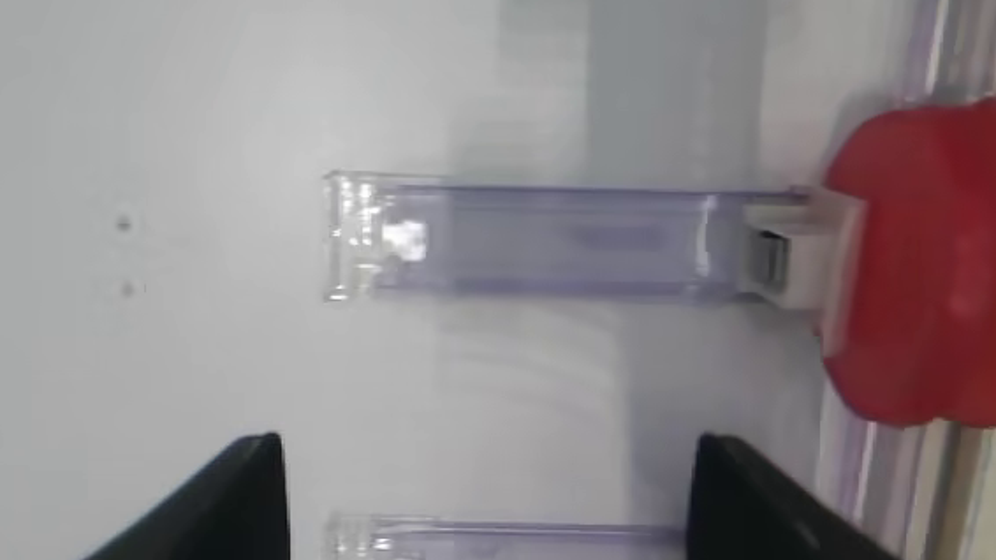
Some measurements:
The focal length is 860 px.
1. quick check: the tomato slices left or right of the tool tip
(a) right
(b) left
a
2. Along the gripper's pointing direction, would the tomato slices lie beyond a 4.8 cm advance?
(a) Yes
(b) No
a
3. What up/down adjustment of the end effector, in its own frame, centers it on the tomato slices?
up by 0.4 cm
